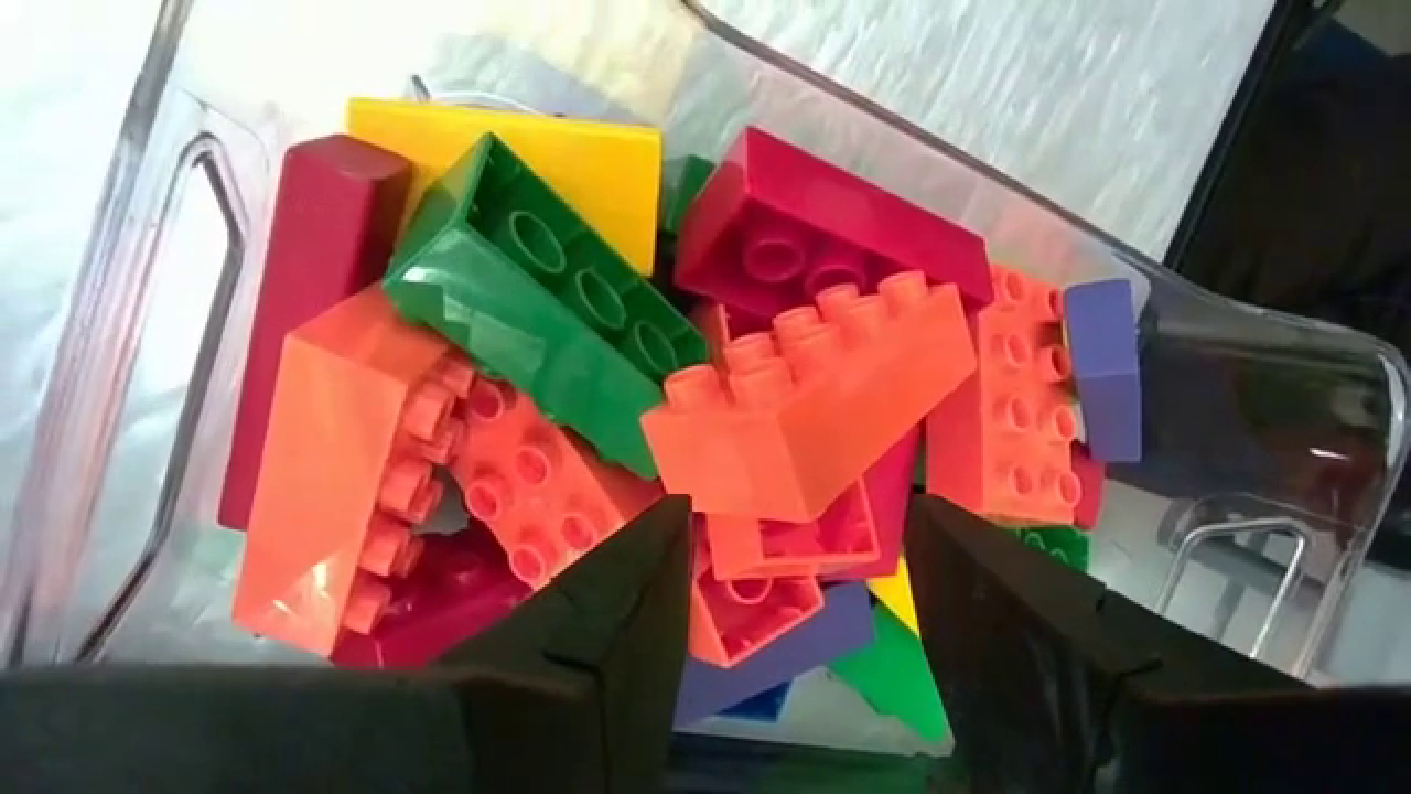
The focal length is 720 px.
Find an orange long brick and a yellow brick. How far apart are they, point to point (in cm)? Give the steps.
Orange long brick: at (772, 431), depth ≈ 11.7 cm
Yellow brick: at (596, 157), depth ≈ 14.3 cm
Offset in the image plane ≈ 6.3 cm
Depth offset = 14.3 − 11.7 = 2.6 cm
Straight-line distance = √(offset in the image plane² + depth offset²) = √(6.3² + 2.6²) = 6.8 cm
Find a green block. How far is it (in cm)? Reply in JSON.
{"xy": [508, 274], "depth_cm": 11.4}
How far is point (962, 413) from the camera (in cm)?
17.2
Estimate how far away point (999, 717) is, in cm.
7.3
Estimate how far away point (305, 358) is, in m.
0.109
